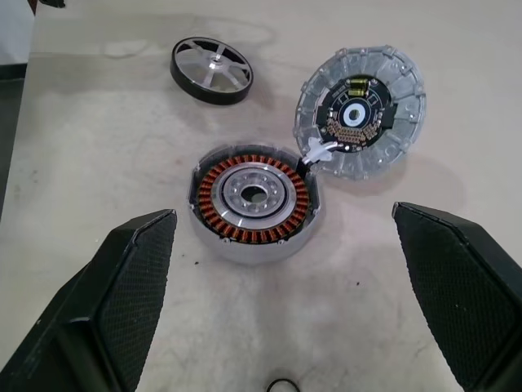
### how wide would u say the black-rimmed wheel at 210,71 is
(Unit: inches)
3.2 inches

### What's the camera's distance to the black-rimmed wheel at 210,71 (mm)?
311 millimetres

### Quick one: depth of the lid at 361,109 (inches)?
8.7 inches

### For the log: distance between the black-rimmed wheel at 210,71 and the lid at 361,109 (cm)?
16.0 centimetres

